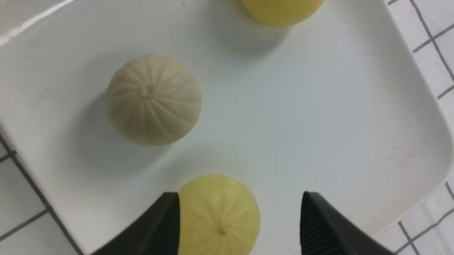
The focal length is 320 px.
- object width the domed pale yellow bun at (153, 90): 4.8 cm
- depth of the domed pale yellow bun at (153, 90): 15.7 cm
